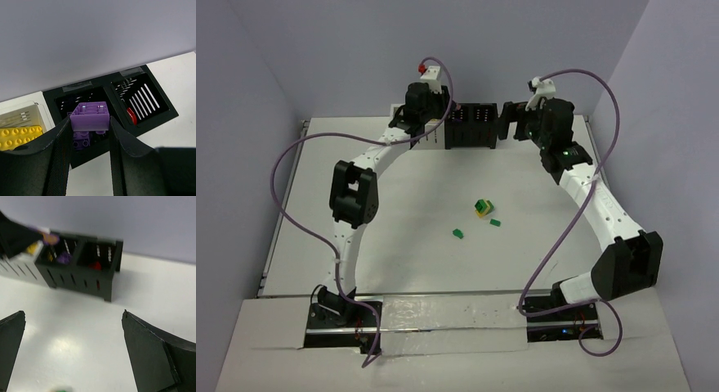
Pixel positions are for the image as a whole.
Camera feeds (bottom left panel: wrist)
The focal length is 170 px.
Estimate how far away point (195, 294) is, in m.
0.44
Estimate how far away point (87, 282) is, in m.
0.40
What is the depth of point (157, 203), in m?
0.36
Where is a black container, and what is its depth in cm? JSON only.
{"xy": [80, 280], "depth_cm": 39.9}
